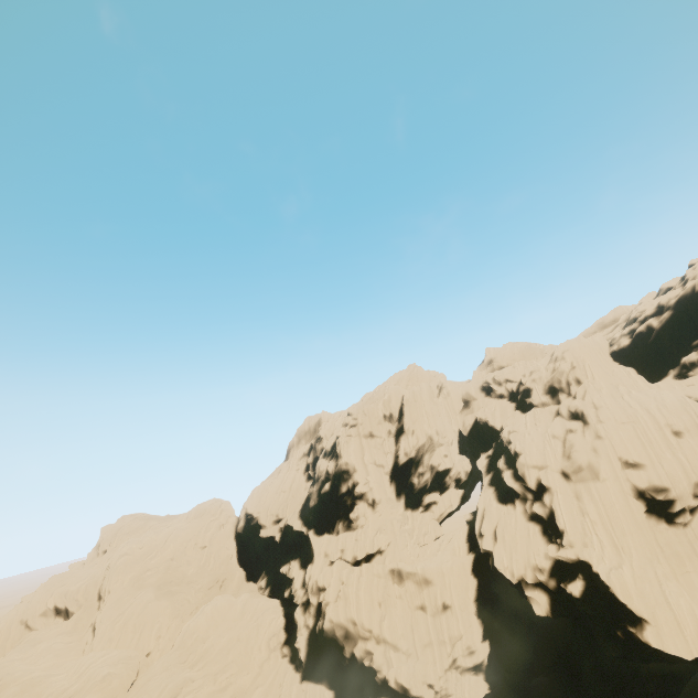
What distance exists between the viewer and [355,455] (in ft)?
160

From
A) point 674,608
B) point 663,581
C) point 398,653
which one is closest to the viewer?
point 674,608

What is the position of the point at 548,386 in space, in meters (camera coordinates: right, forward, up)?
(29.88, 52.87, -5.79)

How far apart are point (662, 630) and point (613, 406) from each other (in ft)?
71.1

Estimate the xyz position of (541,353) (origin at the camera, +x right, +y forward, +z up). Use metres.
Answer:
(36.66, 67.12, -1.06)

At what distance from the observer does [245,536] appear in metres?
64.9

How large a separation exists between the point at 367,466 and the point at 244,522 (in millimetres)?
30773

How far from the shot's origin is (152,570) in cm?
5668

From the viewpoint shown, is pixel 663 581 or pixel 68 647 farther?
pixel 68 647

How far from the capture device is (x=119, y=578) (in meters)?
54.3

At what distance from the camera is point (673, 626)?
2627cm

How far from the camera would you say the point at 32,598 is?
54.4 m

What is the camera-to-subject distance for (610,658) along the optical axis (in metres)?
30.4

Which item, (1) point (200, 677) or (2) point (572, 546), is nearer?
(2) point (572, 546)

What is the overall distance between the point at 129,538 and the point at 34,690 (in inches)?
1071

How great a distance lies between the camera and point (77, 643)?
4873 centimetres

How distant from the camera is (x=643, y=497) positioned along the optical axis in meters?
35.5

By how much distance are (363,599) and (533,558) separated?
63.4 feet

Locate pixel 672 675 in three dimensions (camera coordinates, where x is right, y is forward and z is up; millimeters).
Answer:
(27962, 30461, -28355)

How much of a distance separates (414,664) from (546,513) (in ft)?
71.2

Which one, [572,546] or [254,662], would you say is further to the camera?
[254,662]

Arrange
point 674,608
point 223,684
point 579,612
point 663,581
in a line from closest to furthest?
point 674,608
point 663,581
point 579,612
point 223,684

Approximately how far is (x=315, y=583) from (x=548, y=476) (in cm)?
3148
